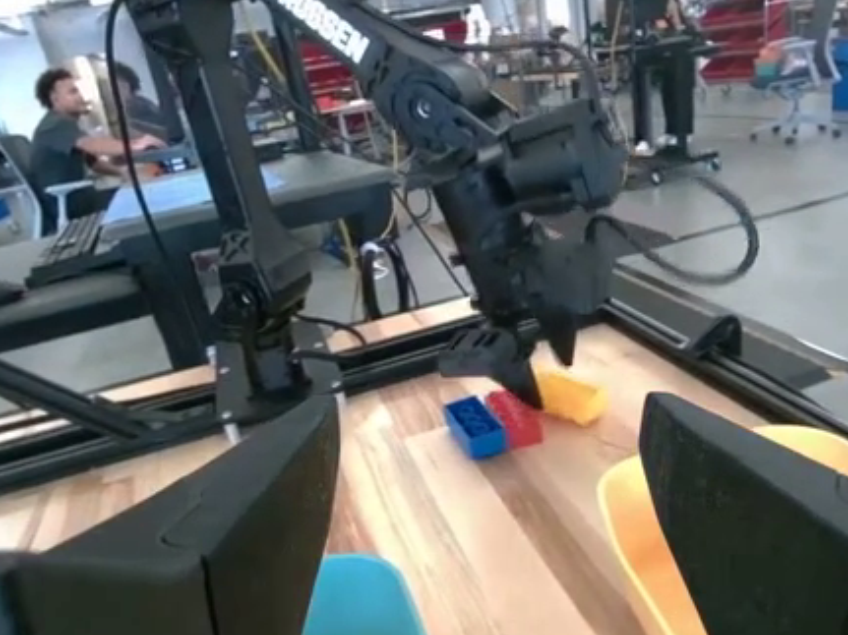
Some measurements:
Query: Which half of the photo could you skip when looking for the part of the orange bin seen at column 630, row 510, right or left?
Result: Left
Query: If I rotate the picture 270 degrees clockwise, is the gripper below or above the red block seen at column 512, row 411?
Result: Below
